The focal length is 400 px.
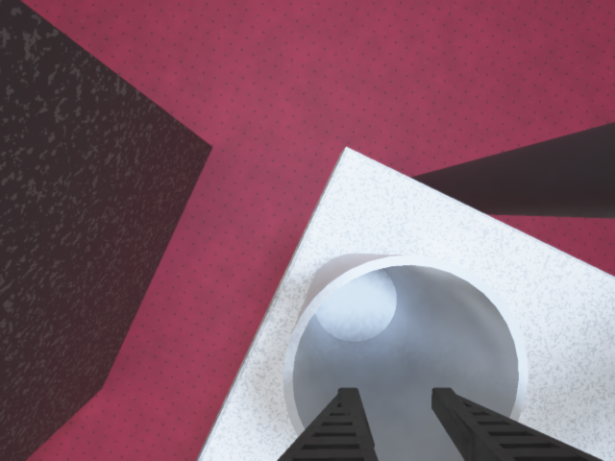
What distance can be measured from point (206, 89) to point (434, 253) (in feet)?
3.09

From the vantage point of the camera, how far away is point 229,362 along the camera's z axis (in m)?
1.07

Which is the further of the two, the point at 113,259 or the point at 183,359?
the point at 183,359

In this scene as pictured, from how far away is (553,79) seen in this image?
3.475 ft

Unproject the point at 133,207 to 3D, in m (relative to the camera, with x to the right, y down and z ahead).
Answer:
(-0.311, -0.040, 0.707)

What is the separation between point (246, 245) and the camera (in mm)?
1056

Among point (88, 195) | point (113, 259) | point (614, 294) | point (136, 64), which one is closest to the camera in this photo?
point (614, 294)

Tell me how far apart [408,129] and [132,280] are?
0.78 metres

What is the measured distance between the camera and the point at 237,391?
0.24 meters

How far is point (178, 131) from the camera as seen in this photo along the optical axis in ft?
2.46

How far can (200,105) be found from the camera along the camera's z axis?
1.03 meters

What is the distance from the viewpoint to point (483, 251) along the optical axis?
0.774ft

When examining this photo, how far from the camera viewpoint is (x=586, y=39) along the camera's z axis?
105.6 centimetres

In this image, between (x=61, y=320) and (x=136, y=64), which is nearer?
(x=61, y=320)

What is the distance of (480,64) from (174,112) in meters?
0.81

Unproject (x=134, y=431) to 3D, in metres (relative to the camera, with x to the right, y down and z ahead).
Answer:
(-0.469, 0.544, 1.073)

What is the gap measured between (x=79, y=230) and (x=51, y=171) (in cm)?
14.0
